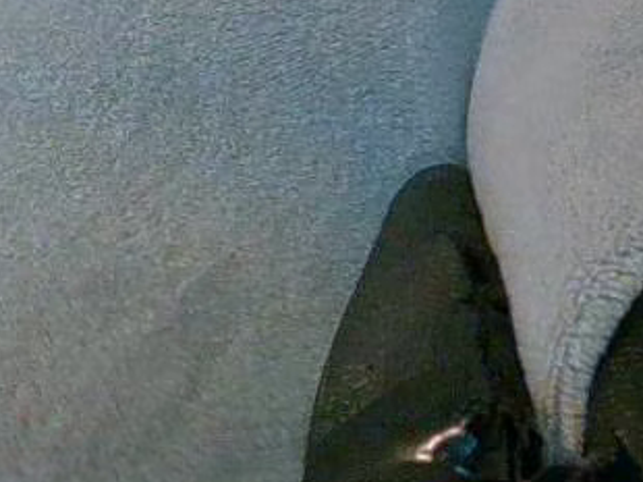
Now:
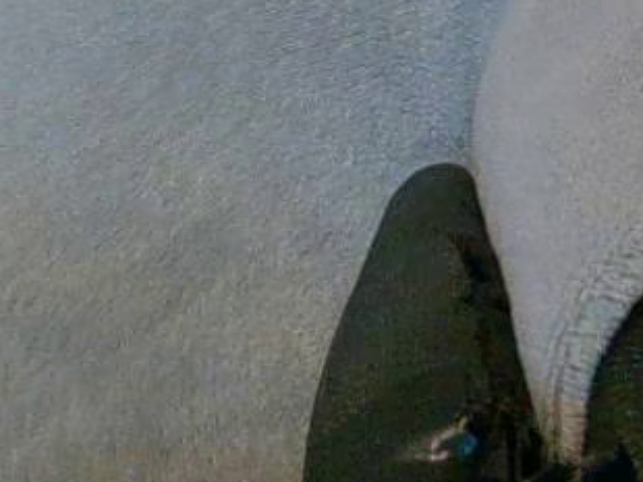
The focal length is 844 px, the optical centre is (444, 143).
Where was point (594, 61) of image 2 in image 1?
moved
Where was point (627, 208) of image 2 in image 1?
moved
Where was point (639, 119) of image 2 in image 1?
moved
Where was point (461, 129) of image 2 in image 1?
moved
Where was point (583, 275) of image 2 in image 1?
moved
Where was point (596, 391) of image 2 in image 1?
on the gripper
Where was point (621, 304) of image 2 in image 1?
on the gripper
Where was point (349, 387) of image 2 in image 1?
on the gripper
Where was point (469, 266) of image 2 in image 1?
on the gripper
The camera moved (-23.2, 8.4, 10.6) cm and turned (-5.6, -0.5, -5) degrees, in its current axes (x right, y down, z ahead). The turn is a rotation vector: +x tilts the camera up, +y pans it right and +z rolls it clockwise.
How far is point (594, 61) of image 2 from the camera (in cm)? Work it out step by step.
In image 1: it moved, so can't triangulate
Depth by eye ≈ 9.0 cm
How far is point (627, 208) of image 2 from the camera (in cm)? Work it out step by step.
In image 1: it moved, so can't triangulate
Depth by eye ≈ 7.1 cm
